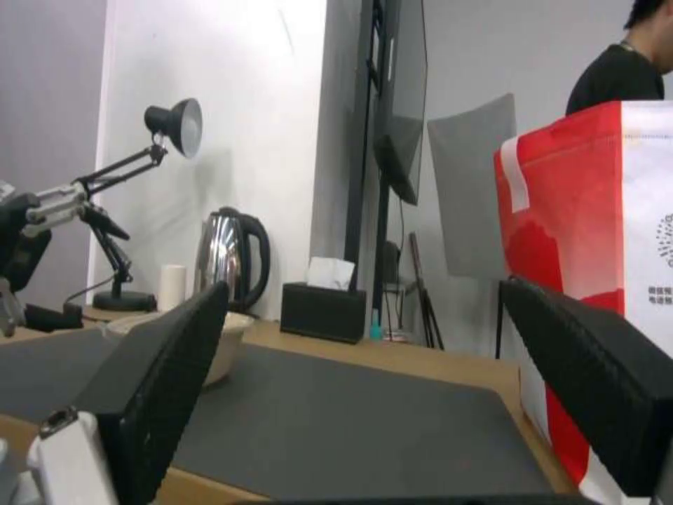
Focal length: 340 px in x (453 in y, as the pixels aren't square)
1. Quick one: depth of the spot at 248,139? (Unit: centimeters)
approx. 102.2 centimetres
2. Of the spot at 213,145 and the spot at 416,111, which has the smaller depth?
the spot at 213,145
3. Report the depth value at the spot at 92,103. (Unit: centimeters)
approx. 115.8 centimetres
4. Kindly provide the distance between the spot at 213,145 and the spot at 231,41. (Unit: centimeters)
approx. 24.8 centimetres
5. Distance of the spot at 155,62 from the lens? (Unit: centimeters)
approx. 113.5 centimetres
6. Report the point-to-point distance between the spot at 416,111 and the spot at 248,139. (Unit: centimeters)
approx. 66.8 centimetres
